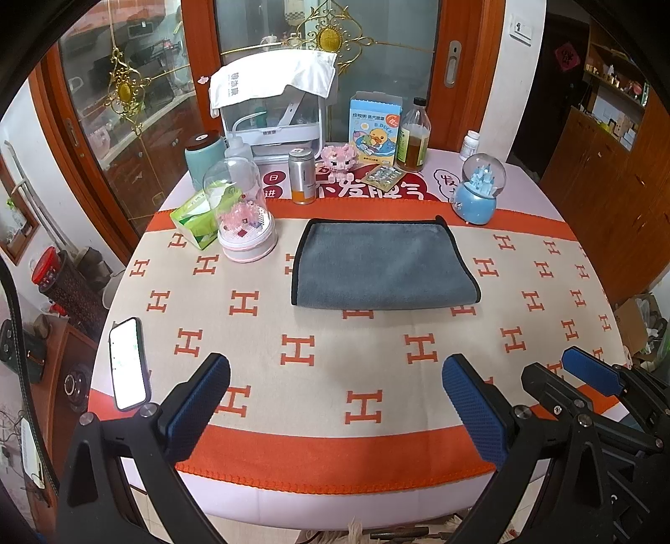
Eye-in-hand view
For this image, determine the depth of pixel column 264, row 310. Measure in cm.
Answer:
Approximately 38.2 cm.
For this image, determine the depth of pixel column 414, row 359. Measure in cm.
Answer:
Approximately 33.9 cm.
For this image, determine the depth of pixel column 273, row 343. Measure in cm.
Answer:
Approximately 35.3 cm.
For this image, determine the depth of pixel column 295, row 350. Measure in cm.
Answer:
Approximately 34.8 cm.
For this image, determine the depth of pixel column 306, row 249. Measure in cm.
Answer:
Approximately 43.5 cm.
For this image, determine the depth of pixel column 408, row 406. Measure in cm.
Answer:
Approximately 30.2 cm.
